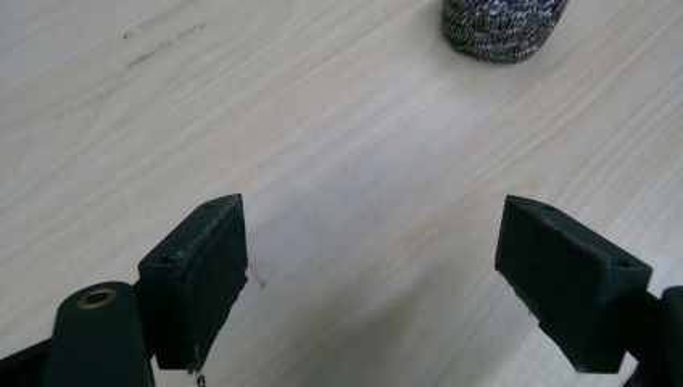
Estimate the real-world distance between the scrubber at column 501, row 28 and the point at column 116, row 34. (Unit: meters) 0.219 m
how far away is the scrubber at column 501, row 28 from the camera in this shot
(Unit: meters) 0.161 m
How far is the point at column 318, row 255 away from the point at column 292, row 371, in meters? 0.045 m
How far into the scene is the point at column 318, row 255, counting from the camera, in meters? 0.148 m
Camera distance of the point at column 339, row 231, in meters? 0.151 m
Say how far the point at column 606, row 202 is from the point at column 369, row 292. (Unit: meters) 0.109 m
